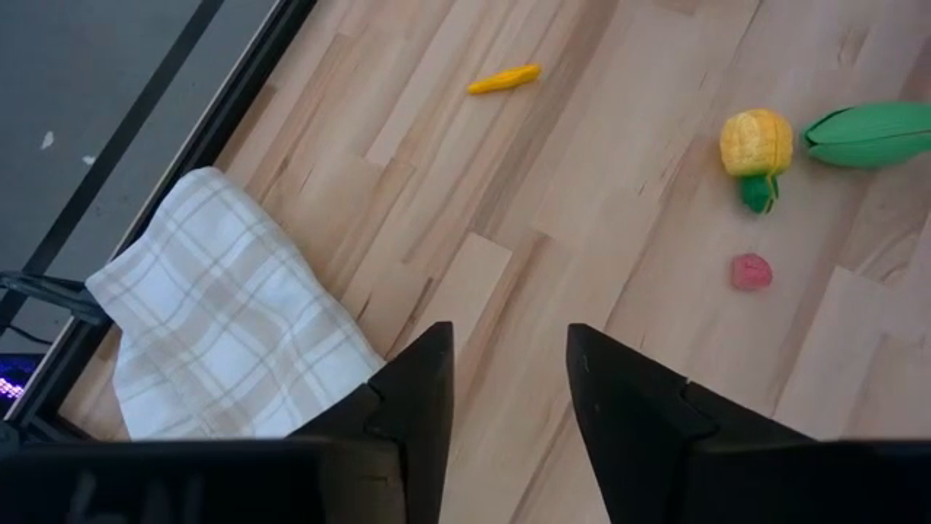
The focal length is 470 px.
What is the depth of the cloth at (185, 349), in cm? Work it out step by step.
Real size ~ 18.3 cm
Endpoints: (120, 401), (302, 256)
Size in pixels = sqrt((302 - 120)**2 + (401 - 256)**2) = 233 px
Depth = focal length * real size / size in pixels = 470 * 18.3 / 233 = 36.9 cm
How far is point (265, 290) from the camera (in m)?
0.365
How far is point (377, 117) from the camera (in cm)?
43.6
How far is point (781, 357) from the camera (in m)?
0.359
